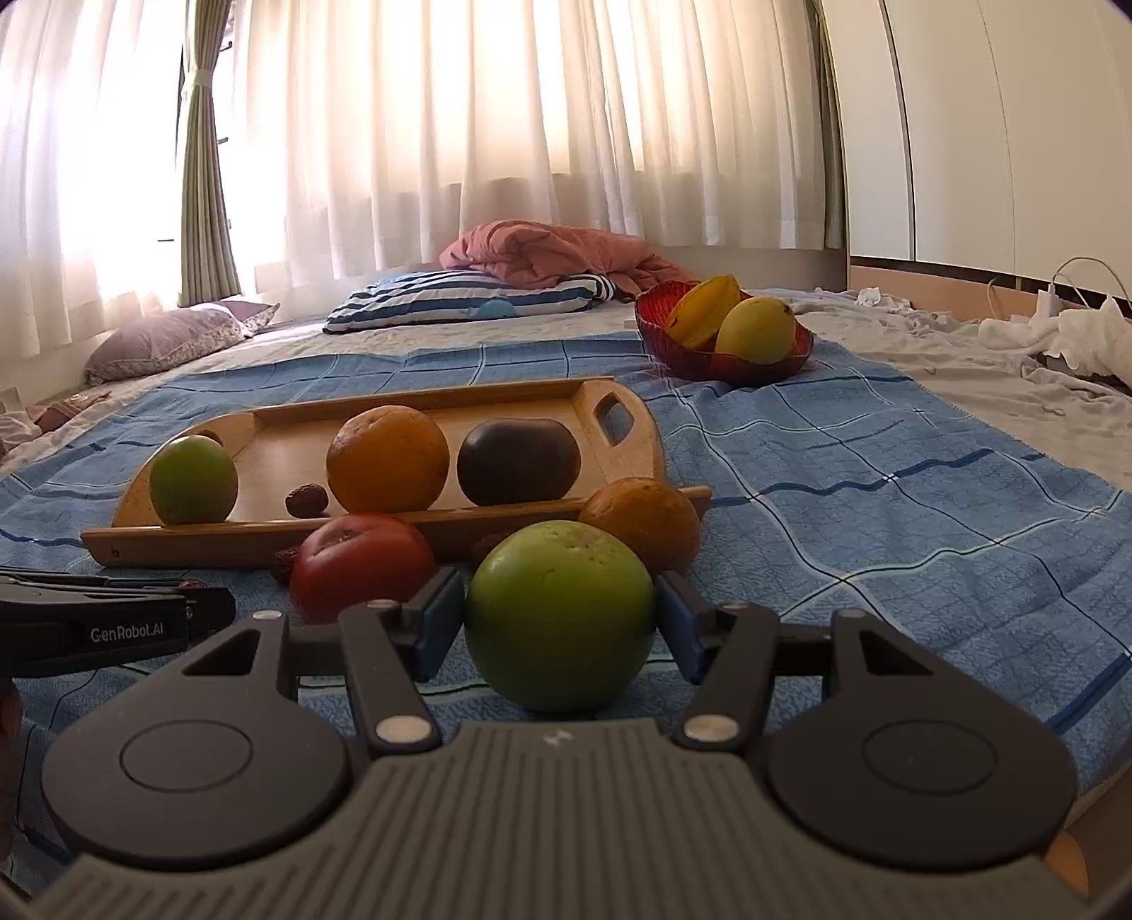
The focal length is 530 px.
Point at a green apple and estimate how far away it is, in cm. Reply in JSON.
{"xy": [559, 621], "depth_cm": 11.8}
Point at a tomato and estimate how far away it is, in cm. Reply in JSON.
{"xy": [359, 557], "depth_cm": 19.5}
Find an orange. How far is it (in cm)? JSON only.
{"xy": [387, 461], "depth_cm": 25.1}
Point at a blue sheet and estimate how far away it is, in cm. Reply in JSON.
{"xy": [858, 490], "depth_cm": 28.9}
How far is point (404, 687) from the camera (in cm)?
6.7
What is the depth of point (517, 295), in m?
1.176
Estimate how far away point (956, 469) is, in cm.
28.8
